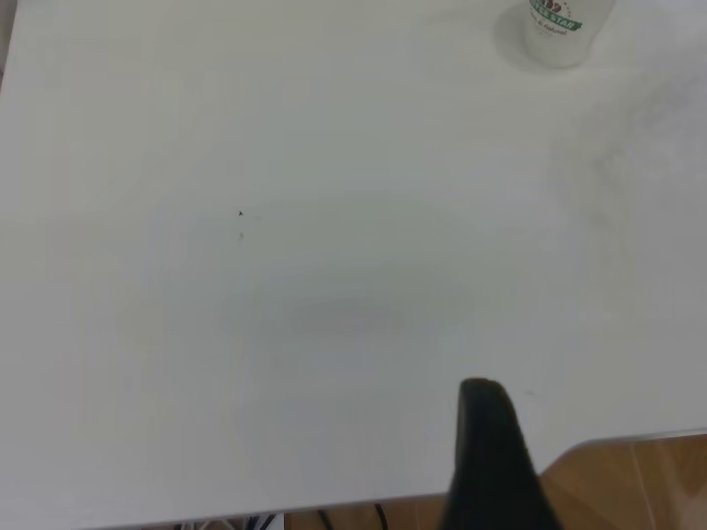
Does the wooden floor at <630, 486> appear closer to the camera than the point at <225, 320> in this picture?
No.
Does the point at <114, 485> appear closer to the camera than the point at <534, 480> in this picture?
No.
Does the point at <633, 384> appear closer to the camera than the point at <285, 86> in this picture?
Yes.
